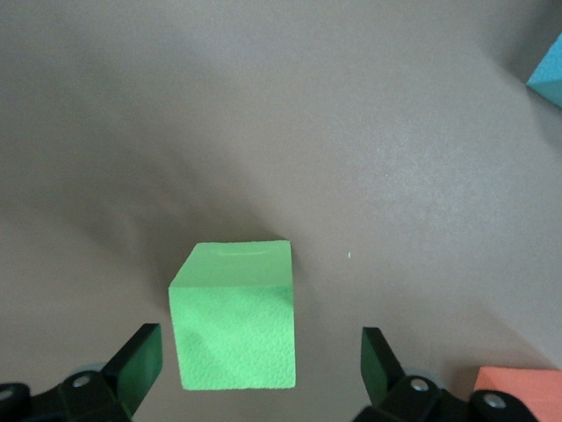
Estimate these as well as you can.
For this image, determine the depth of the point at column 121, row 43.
The camera is 18.7 cm from the point at column 121, row 43.
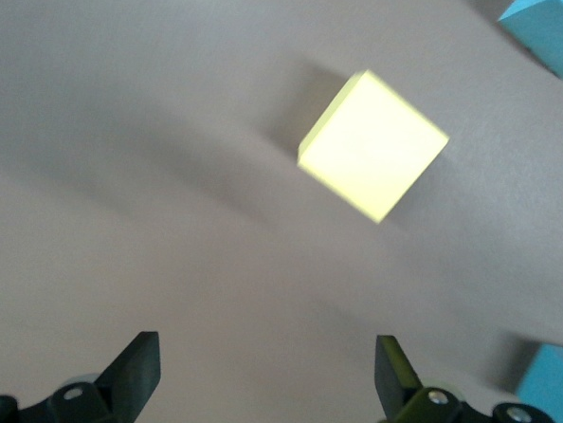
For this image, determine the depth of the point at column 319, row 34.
The camera is 24.6 cm from the point at column 319, row 34.
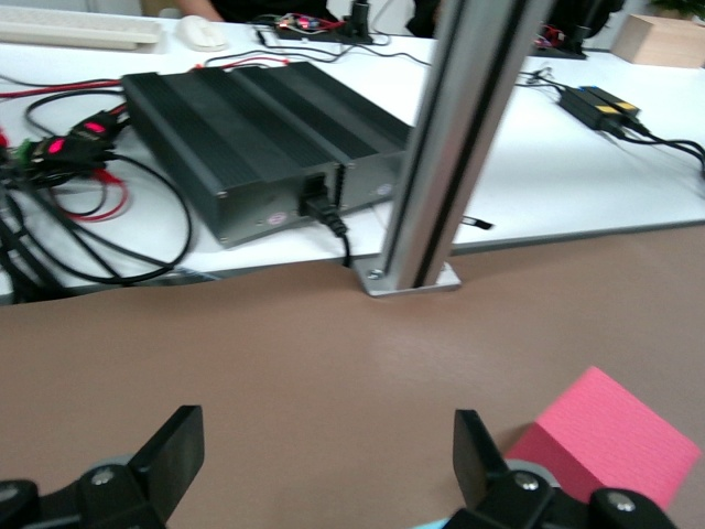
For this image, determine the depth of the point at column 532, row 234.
The camera is 45.6 cm from the point at column 532, row 234.
